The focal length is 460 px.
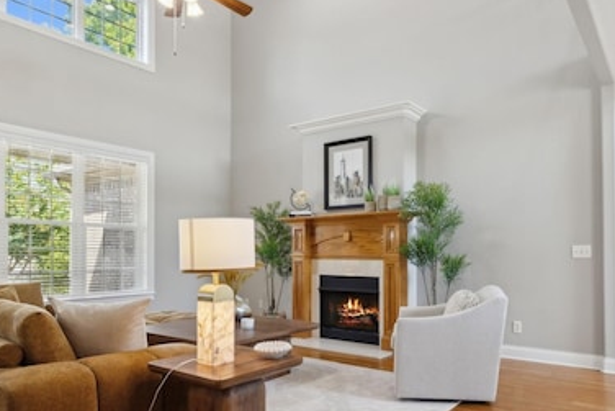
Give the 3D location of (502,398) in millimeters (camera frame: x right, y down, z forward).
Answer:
(1507, 1482, 3217)

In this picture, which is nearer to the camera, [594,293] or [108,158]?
[594,293]

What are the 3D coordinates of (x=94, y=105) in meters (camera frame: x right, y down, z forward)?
(-2.61, -1.19, 6.22)

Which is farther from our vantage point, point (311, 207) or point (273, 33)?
point (273, 33)

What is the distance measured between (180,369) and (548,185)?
402cm

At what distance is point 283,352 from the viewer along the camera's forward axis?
226 cm

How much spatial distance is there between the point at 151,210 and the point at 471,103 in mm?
4461

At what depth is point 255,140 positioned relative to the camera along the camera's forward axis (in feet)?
24.3

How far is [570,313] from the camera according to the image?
4238mm

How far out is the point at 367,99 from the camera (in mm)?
6117

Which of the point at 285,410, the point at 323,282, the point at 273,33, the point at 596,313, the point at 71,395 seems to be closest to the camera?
the point at 71,395

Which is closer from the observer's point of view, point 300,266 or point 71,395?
point 71,395

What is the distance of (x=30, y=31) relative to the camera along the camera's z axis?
5798mm

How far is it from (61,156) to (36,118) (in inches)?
18.9

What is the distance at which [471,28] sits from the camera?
5256 millimetres

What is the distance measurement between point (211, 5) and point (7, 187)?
13.3 feet

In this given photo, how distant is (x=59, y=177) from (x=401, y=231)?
4157mm

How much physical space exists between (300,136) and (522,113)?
121 inches

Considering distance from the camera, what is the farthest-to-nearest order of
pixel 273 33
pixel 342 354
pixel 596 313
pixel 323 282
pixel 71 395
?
pixel 273 33
pixel 323 282
pixel 342 354
pixel 596 313
pixel 71 395

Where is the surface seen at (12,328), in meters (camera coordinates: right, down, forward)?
(-1.32, 0.57, 2.16)

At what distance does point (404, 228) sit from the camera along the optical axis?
16.5ft

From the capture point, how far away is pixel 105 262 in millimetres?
6260

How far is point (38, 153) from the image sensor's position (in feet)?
18.9
